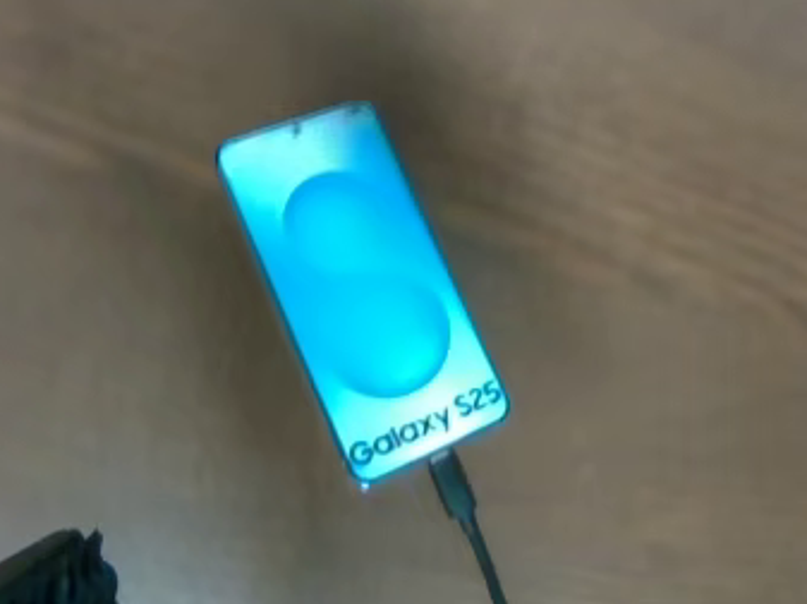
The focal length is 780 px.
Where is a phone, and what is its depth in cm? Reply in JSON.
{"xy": [372, 305], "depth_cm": 30.6}
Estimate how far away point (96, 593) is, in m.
0.10
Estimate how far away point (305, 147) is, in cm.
31.4
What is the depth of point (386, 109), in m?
0.34
